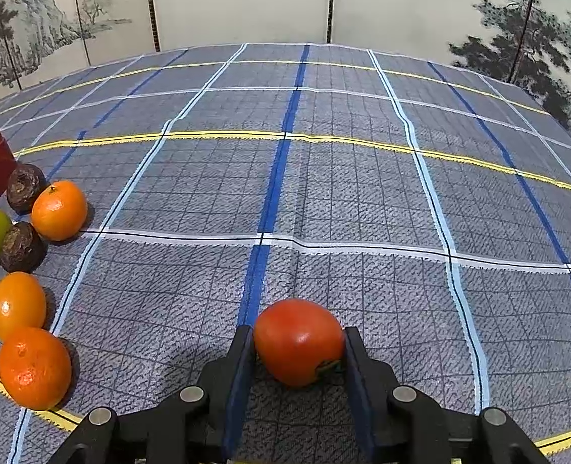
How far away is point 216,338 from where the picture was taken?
12.6 centimetres

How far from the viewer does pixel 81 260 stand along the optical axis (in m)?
0.155

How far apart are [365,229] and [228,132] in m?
0.143

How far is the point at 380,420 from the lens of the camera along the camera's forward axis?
0.065 metres

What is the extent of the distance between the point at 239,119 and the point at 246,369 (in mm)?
220

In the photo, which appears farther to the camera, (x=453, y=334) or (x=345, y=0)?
(x=345, y=0)

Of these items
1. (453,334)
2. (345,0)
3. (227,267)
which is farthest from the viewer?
(345,0)

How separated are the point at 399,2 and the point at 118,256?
2.668 feet

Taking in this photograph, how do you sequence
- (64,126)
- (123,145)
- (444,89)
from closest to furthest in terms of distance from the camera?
1. (123,145)
2. (64,126)
3. (444,89)

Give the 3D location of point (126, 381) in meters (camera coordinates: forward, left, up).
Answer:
(0.111, 0.070, -0.063)

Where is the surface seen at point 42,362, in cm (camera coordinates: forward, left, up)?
(9.0, 10.1, -5.1)

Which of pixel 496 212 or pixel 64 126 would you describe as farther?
pixel 64 126

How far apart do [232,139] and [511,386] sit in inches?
9.60

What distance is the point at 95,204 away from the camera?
0.620 feet

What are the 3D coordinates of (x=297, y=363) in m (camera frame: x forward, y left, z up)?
(0.096, -0.004, -0.043)

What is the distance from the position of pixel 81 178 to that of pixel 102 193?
4.1 centimetres

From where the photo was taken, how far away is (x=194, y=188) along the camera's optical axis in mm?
194

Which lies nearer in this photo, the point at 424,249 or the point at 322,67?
the point at 424,249

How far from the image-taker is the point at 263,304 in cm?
13.7

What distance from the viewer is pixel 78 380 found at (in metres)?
0.108

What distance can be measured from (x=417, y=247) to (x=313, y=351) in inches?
3.72

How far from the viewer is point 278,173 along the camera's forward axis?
20.2cm

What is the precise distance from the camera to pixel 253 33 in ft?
2.385
